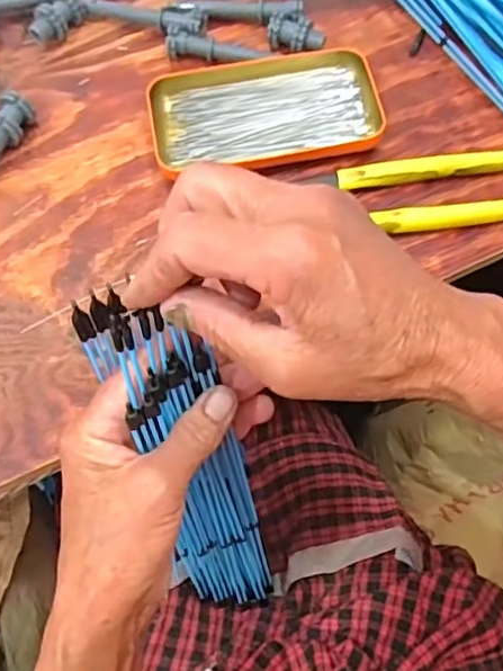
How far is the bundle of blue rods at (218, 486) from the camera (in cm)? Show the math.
Edges: (112, 288), (248, 603)
Physical size: about 21.1 cm
Size in the image = sqrt((248 - 112)^2 + (603 - 288)^2) = 343 px
Focal length: about 660 px
Depth = focal length * physical size / size in the image = 660 * 21.1 / 343 = 40.6 cm
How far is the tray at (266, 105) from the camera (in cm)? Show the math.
Edges: (150, 130), (378, 92)
Physical size: about 14.9 cm
Size in the image = sqrt((378 - 150)^2 + (130 - 92)^2) = 231 px
Depth = focal length * physical size / size in the image = 660 * 14.9 / 231 = 42.6 cm
